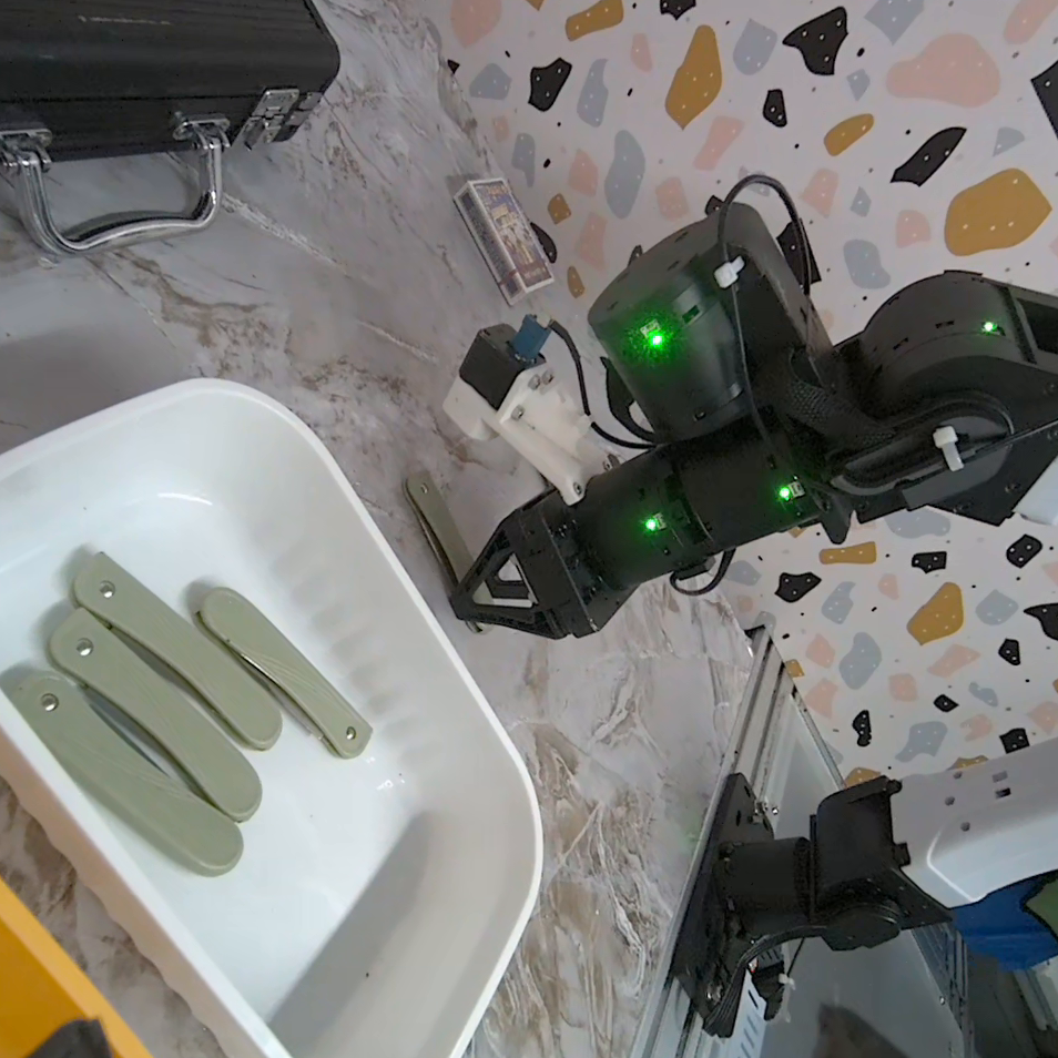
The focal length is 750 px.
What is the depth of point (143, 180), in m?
0.36
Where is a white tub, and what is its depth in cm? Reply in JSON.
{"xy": [336, 955], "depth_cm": 31.6}
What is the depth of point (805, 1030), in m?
0.61
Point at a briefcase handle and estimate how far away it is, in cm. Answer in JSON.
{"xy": [11, 146], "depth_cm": 28.4}
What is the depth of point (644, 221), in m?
0.67
